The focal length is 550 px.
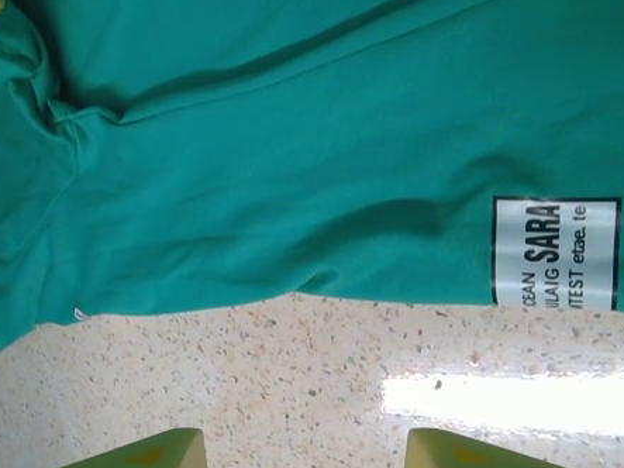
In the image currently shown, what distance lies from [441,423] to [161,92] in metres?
0.18

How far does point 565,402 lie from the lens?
0.19m

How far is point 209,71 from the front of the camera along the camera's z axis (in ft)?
0.74

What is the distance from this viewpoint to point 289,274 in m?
0.23

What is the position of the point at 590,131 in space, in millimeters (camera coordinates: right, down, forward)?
(80, -29, 160)

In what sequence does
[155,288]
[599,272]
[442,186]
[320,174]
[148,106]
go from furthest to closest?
[155,288] > [148,106] > [320,174] > [442,186] > [599,272]

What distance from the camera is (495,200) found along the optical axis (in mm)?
178

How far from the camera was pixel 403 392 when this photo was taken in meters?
0.22

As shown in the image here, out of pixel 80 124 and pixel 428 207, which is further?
pixel 80 124

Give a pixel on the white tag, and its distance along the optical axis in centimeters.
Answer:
[557, 251], 17.1 centimeters

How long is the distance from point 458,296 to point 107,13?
0.651ft

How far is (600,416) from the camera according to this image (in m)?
0.18

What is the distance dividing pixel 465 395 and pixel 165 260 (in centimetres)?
14.9

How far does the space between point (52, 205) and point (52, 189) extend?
11 millimetres

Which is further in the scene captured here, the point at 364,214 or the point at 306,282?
the point at 306,282

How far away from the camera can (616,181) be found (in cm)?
15.9

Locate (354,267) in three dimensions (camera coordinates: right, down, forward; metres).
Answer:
(0.016, 0.013, 0.210)

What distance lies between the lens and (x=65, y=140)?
26.9cm
